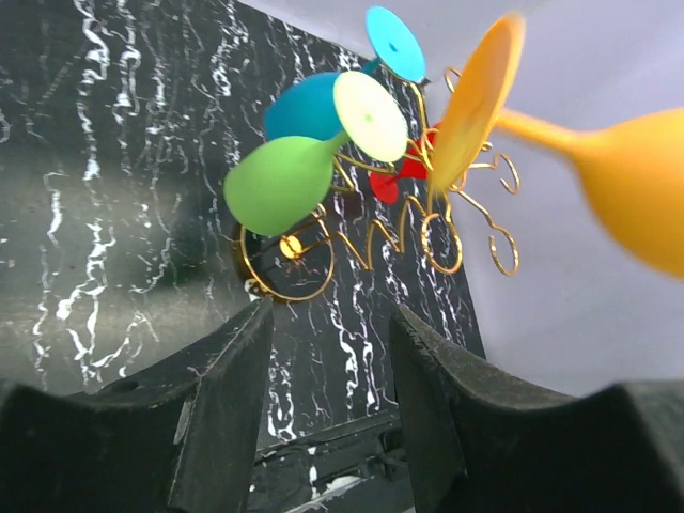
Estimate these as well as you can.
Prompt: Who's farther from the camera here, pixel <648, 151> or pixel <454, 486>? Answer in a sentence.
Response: Seen from the camera, of pixel <648, 151> and pixel <454, 486> the further one is pixel <648, 151>.

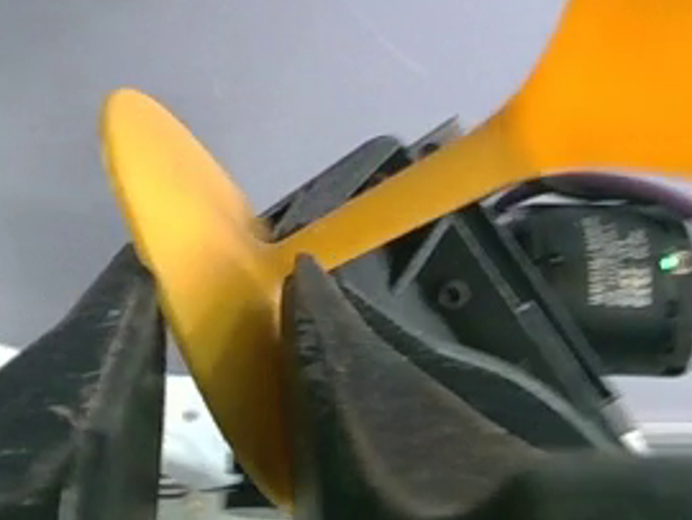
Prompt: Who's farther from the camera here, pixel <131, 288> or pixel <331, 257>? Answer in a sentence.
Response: Seen from the camera, of pixel <131, 288> and pixel <331, 257> the further one is pixel <331, 257>.

